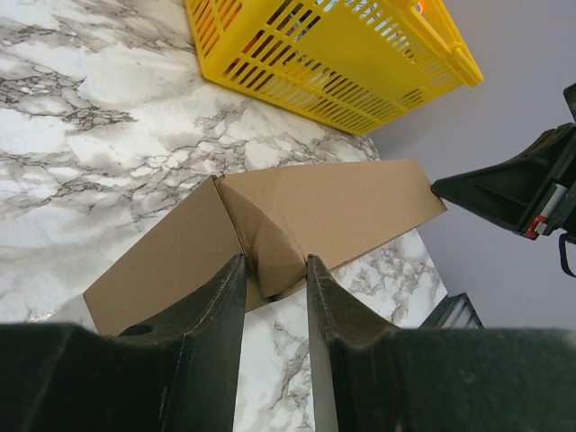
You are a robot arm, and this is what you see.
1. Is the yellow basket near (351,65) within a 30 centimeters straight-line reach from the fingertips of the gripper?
No
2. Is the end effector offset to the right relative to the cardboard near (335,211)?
No
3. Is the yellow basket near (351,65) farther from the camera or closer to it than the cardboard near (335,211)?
Farther
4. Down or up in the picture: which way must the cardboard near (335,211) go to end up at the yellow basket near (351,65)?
Up
